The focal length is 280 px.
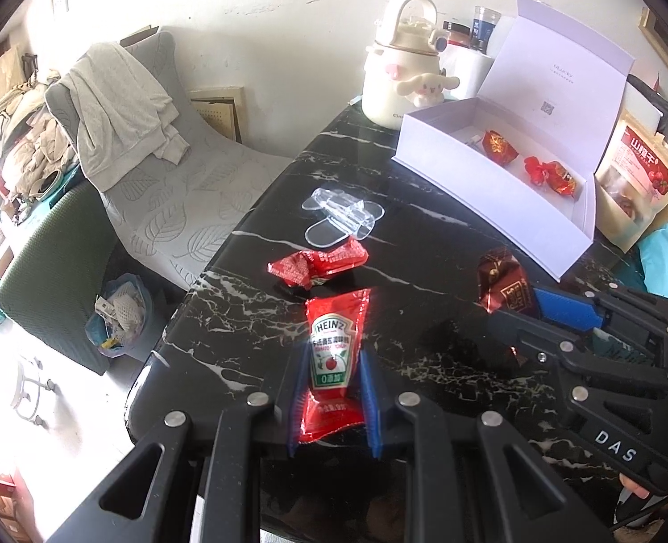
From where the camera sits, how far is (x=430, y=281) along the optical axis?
197 mm

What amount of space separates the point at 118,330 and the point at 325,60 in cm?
95.2

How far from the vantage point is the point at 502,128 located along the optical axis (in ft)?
1.087

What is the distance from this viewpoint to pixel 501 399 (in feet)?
0.476

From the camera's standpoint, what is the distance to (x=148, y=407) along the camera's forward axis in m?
0.134

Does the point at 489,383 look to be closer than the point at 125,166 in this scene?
Yes

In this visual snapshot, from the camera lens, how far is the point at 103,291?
0.651 metres

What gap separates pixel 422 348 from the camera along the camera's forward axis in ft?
0.549

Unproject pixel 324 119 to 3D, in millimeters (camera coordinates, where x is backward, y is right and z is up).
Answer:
(-709, -28, 441)

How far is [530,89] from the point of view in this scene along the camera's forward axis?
0.271 metres

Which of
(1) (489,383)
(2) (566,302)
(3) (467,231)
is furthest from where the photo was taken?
(3) (467,231)

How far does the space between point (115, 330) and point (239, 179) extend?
0.589 meters

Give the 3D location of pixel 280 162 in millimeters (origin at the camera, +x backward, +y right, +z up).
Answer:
(-747, -158, 319)

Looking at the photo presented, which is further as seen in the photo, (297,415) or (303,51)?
(303,51)

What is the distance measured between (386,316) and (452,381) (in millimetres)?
63

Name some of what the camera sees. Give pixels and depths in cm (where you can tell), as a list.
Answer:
- clear plastic holder (343, 218)
- red snack bag (642, 164)
- crumpled red wrapper (318, 268): 18.8 cm
- red Heinz ketchup packet (330, 356): 11.3 cm
- black marble bench (432, 235): 22.4 cm

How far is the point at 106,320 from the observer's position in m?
0.620

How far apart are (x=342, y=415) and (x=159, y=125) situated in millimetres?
814
